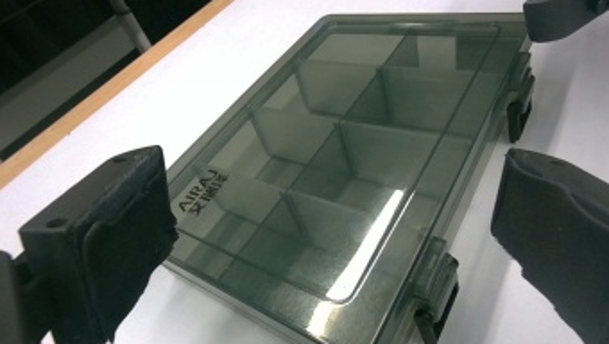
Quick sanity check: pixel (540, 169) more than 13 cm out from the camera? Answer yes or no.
No

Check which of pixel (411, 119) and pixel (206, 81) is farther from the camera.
Pixel (206, 81)

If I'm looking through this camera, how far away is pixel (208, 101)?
About 33.9 cm

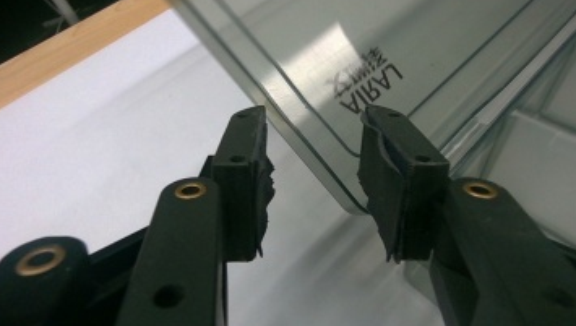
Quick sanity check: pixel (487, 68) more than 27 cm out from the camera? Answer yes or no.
No

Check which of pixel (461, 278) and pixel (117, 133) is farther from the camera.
Pixel (117, 133)

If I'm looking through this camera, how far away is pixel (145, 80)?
About 20.8 cm

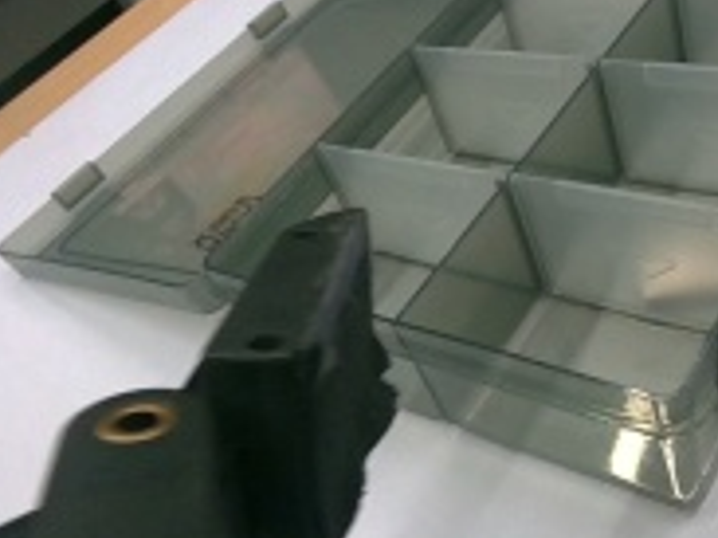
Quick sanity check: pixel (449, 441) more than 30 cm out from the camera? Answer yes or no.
No

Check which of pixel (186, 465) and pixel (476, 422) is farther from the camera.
Pixel (476, 422)

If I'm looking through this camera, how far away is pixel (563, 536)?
About 17.5 cm

